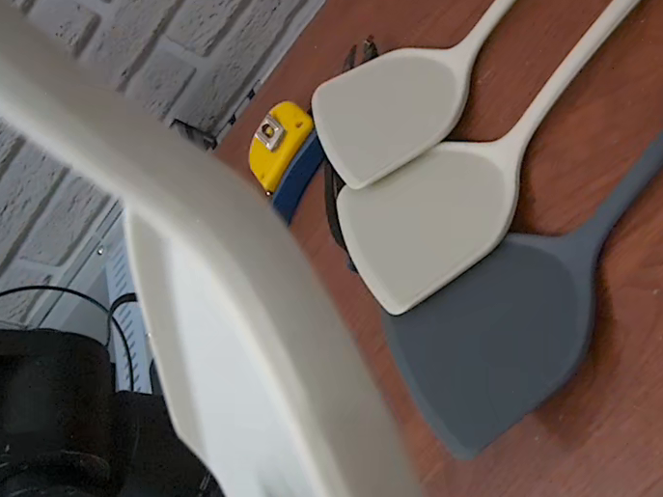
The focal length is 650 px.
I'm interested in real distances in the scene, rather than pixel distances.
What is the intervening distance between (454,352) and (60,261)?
1.788ft

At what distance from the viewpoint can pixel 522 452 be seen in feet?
0.94

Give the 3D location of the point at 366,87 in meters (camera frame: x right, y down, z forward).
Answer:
(0.024, -0.095, 0.402)

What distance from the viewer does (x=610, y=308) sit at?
10.59 inches

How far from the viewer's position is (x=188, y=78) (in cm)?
62.5

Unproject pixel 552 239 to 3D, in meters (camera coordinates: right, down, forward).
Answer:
(0.104, -0.004, 0.292)

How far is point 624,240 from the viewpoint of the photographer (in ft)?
0.89

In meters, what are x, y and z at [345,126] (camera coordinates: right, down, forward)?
(0.010, -0.069, 0.388)

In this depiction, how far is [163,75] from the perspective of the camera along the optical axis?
617 millimetres

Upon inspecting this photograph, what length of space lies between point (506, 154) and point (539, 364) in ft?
0.36

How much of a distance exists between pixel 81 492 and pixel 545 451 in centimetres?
24.4

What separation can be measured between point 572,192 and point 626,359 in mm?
79

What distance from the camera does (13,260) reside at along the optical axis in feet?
2.32

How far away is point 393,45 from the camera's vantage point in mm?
433

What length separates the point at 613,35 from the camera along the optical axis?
30.0 centimetres

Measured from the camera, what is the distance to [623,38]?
0.29 m

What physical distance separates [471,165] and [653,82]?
10.2 cm
